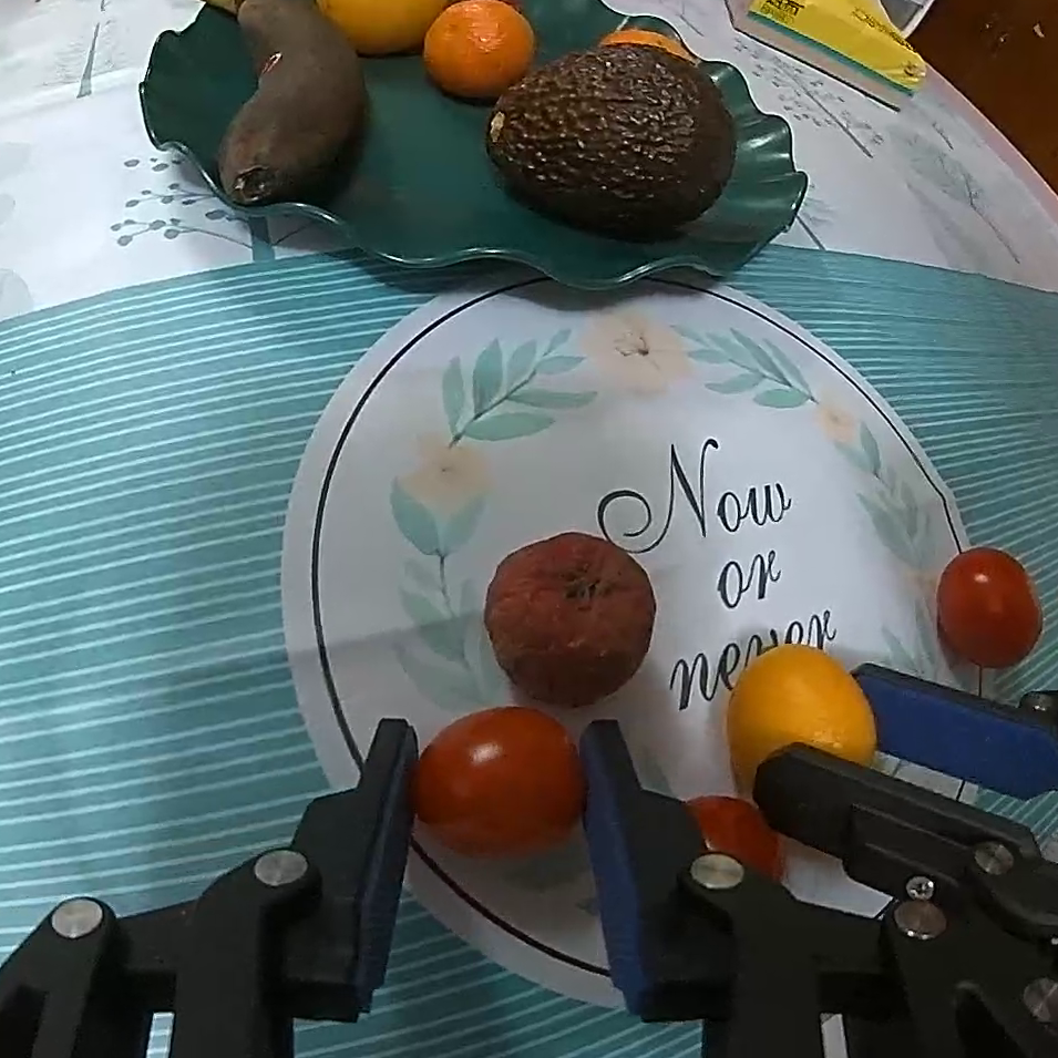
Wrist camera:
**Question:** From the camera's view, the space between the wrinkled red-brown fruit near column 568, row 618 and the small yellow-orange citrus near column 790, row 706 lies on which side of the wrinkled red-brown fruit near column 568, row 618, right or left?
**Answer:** right

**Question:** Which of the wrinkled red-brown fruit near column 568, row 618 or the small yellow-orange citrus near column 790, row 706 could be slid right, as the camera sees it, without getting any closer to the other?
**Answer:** the small yellow-orange citrus

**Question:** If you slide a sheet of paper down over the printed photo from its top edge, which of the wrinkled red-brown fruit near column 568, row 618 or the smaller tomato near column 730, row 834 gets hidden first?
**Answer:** the wrinkled red-brown fruit

